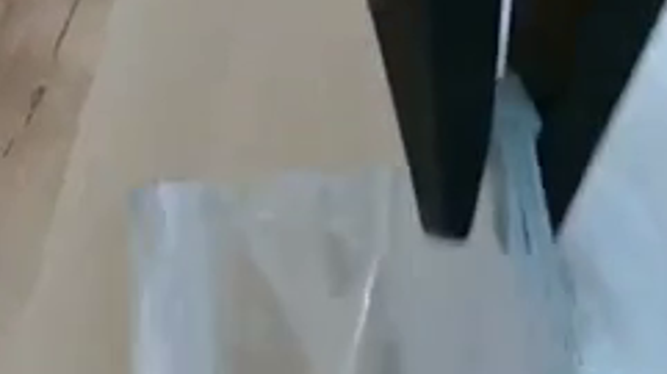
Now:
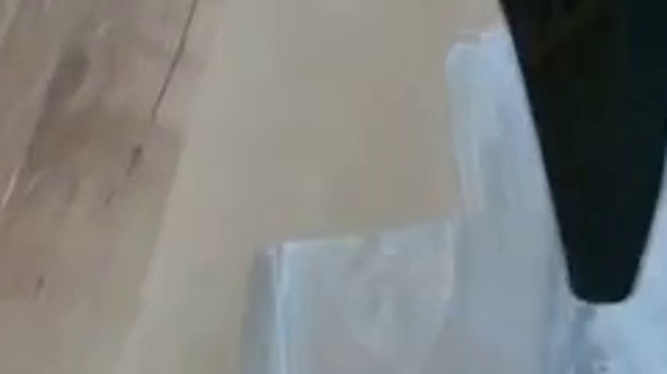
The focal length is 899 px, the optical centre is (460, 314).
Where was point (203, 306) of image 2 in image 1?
[113, 261]
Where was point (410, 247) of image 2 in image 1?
[348, 184]
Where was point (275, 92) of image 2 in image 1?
[193, 20]
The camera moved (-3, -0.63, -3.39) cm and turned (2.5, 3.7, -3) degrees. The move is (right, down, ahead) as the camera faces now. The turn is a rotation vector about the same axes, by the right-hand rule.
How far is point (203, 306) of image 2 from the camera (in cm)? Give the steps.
In image 1: (113, 261)
Lens distortion: small
Corrected for the turn = (113, 261) rotated by (-2.5, -3.7, 3) degrees = (48, 279)
Disparity in x = 48 - 203 = -155 px
Pixels from centre = 48 - 460 = -412 px
Depth = (focal length * move right - pixels from centre * move ahead) / disparity = (899 * (-3) - (-412) * (-3.39)) / (-155) = (-2697 - 1396.68) / (-155) = -4093.68 / (-155) = 26.4 cm
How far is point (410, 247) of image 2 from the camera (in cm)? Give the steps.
In image 1: (348, 184)
Lens distortion: small
Corrected for the turn = (348, 184) rotated by (-2.5, -3.7, 3) degrees = (295, 216)
Disparity in x = 295 - 410 = -115 px
Pixels from centre = 295 - 460 = -165 px
Depth = (focal length * move right - pixels from centre * move ahead) / disparity = (899 * (-3) - (-165) * (-3.39)) / (-115) = (-2697 - 559.35) / (-115) = -3256.35 / (-115) = 28.3 cm
